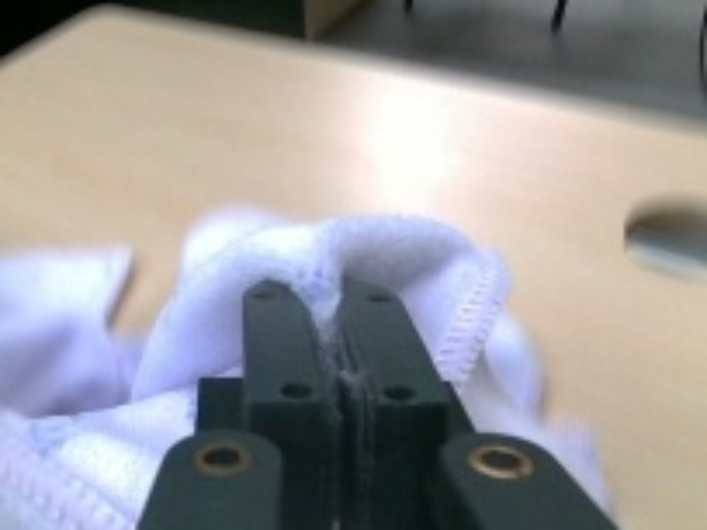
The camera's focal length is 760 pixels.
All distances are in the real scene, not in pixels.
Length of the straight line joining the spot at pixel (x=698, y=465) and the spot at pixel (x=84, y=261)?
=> Best guess: 11.8 inches.
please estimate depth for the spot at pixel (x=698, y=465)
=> Estimated at 10.9 inches.
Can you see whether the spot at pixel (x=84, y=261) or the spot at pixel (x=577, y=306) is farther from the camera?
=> The spot at pixel (x=84, y=261) lies farther out.
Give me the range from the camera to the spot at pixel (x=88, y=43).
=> The spot at pixel (x=88, y=43) sits about 25.1 inches away.
